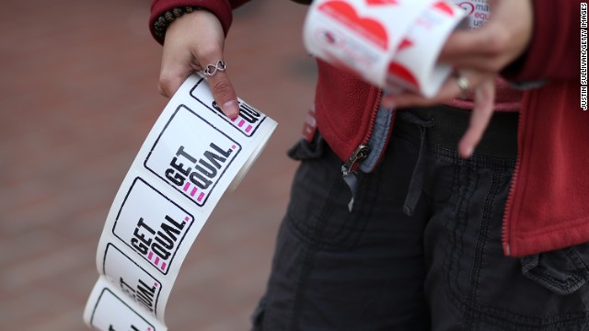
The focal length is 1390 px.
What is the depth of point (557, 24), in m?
1.32
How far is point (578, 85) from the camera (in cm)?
141.9
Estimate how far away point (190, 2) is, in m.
1.63
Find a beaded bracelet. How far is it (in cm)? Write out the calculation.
Location: (170, 18)
Endpoints: (154, 32), (195, 5)
Size in the image = sqrt((195 - 154)^2 + (32 - 5)^2) = 49 px
True size ≈ 5.9 cm
Depth = focal length * true size / size in the image = 1390 * 5.9 / 49 = 167.4 cm
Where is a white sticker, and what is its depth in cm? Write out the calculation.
Location: (191, 154)
Endpoints: (178, 108), (205, 202)
Size in the image = sqrt((205 - 178)^2 + (202 - 108)^2) = 98 px
True size ≈ 11.5 cm
Depth = focal length * true size / size in the image = 1390 * 11.5 / 98 = 163.1 cm
